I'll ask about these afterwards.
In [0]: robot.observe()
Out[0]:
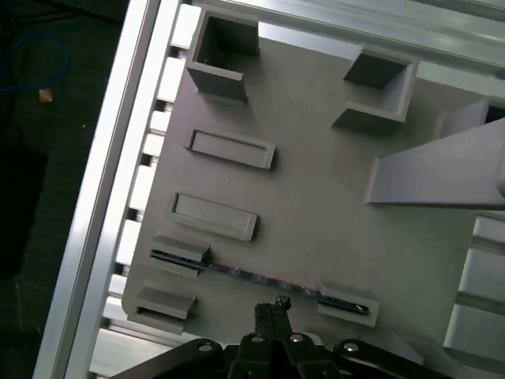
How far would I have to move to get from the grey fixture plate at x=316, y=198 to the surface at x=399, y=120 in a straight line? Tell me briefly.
The distance is about 7.0 centimeters.
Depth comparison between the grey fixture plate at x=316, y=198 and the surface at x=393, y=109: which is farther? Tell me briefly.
Farther: the grey fixture plate at x=316, y=198
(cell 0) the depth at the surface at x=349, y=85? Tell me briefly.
Looks like 21.0 centimeters.
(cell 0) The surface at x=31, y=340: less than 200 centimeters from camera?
Yes
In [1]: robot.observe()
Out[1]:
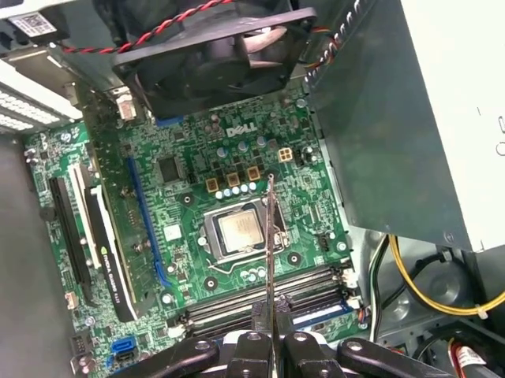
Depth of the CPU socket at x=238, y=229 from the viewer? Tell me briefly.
Roughly 26.7 centimeters.
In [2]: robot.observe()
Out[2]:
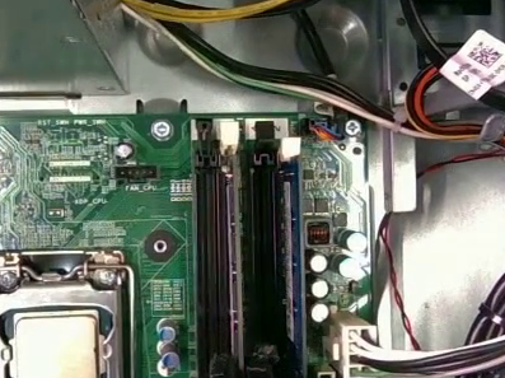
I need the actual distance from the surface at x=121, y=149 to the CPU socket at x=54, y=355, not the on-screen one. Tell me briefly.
Somewhere around 7.8 centimeters.
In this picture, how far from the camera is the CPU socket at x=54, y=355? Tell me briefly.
Maybe 17.7 centimeters.
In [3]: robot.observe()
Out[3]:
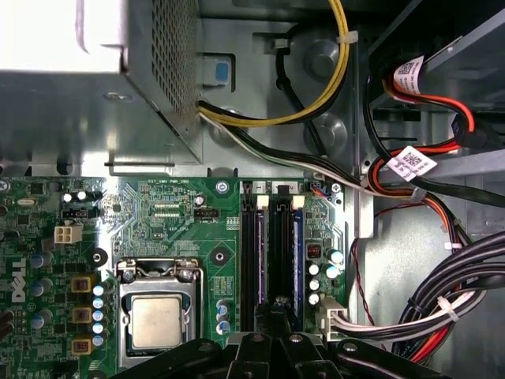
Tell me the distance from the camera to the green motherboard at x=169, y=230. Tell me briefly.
Maybe 19.6 centimeters.
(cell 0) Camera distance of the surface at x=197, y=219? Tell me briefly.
Somewhere near 20.1 centimeters.
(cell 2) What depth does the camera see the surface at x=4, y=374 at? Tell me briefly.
17.5 centimeters from the camera.
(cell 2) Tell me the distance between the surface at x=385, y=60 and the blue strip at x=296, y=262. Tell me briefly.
About 9.5 centimeters, straight-line.
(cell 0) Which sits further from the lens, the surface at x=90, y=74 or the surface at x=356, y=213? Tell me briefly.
My answer is the surface at x=90, y=74.
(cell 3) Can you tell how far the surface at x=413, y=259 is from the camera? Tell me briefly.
Estimated at 22.3 centimeters.
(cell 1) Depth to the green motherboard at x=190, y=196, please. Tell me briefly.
About 27.1 centimeters.
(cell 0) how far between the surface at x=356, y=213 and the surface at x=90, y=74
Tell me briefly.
The distance is about 110.7 centimeters.
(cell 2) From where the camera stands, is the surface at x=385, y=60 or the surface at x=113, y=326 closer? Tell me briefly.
The surface at x=113, y=326 is in front.
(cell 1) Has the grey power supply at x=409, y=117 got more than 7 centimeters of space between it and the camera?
Yes
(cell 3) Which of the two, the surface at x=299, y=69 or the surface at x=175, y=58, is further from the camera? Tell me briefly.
The surface at x=299, y=69 is deeper.
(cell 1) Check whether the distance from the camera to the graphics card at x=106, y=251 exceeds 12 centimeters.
Yes
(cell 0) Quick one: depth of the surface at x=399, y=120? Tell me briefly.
It's about 17.0 centimeters away.
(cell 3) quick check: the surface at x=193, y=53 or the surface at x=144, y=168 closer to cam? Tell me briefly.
Going with the surface at x=193, y=53.
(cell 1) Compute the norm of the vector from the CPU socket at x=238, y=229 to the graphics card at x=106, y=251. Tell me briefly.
Around 10.7 centimeters.
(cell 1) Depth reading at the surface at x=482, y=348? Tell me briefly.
Looks like 22.4 centimeters.
